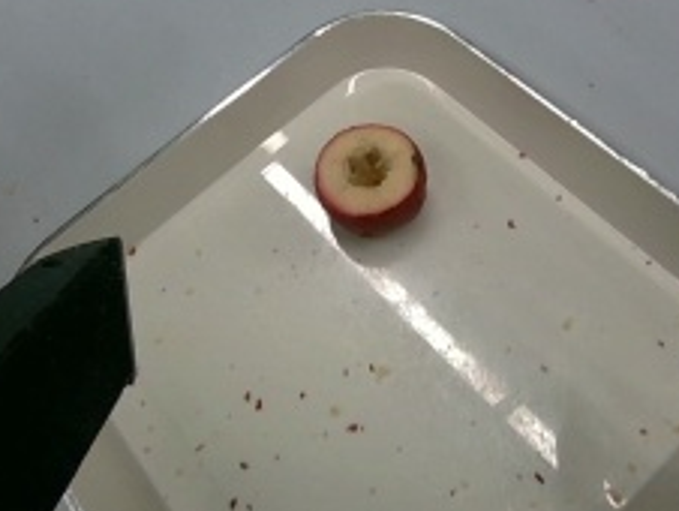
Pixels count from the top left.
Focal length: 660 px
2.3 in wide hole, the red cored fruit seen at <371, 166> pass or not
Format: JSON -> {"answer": true}
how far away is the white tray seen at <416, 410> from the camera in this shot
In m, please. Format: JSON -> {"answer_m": 0.16}
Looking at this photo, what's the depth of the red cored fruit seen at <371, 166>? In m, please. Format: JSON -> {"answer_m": 0.17}
